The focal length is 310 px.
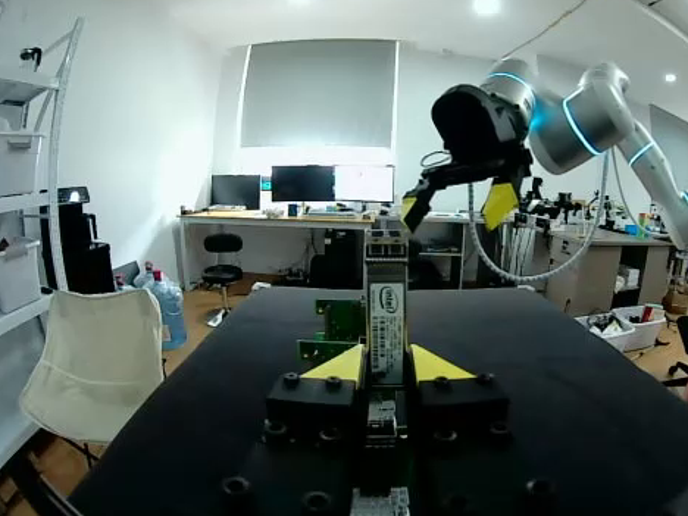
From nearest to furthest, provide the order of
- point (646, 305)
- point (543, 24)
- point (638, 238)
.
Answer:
1. point (646, 305)
2. point (638, 238)
3. point (543, 24)

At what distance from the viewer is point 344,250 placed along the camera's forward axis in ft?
8.198

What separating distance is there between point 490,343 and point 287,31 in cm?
329.0

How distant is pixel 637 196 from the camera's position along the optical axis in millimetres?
2082

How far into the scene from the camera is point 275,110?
291.9 centimetres

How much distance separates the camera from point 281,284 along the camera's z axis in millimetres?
2985

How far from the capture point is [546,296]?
1879 mm

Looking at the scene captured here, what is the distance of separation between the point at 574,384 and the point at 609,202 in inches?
113.41

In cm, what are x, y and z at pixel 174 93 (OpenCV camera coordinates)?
(-162.4, -143.9, 223.9)

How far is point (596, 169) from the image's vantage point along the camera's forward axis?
8.141 feet

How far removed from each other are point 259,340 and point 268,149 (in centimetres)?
289.6

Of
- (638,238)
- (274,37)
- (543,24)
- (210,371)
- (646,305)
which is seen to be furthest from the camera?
(274,37)

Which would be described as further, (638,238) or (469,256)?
(469,256)

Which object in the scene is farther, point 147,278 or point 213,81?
point 213,81

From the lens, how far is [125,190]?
1902mm

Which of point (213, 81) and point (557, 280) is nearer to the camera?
point (557, 280)

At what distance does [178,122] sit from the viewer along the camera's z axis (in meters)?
2.405

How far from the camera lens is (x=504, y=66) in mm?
372

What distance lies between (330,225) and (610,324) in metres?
2.167

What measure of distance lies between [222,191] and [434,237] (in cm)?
222.6

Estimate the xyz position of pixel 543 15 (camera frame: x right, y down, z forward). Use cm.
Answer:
(164.5, -208.2, 161.5)

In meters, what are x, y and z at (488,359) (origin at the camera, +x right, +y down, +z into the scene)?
(0.211, 0.157, 0.410)

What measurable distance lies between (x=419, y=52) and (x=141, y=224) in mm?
3091
